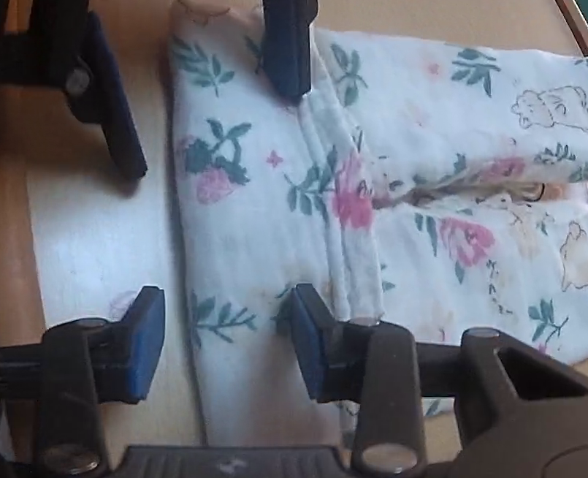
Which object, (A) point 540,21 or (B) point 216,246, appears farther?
(A) point 540,21

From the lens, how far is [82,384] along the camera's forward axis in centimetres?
7.5

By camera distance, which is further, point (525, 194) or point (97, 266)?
point (525, 194)

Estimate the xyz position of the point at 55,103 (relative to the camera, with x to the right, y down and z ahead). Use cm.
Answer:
(-8.2, -4.6, 17.1)

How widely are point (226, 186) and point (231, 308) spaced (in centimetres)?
3.8

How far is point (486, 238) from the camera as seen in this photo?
0.684 feet

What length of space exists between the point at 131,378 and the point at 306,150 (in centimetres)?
11.0

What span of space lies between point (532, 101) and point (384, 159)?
0.091 meters

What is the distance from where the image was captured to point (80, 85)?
133 millimetres

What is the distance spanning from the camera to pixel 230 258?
0.541 ft

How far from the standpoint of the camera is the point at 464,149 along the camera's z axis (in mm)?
207

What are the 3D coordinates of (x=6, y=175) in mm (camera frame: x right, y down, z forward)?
(-91, -19, 155)

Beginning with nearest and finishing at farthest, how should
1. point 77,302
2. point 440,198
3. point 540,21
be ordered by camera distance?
point 77,302 < point 440,198 < point 540,21

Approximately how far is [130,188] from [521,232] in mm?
158

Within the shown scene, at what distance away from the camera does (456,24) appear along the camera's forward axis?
28.2 cm

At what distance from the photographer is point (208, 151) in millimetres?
172

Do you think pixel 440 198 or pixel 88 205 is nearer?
pixel 88 205

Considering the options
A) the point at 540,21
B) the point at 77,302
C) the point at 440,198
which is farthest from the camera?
the point at 540,21

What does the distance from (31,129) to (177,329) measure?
0.272 feet

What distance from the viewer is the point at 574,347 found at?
21.9 centimetres

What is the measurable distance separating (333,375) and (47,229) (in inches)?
4.17

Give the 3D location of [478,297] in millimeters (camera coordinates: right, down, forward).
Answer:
(71, 23, 200)

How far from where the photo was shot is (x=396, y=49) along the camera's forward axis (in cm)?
21.6
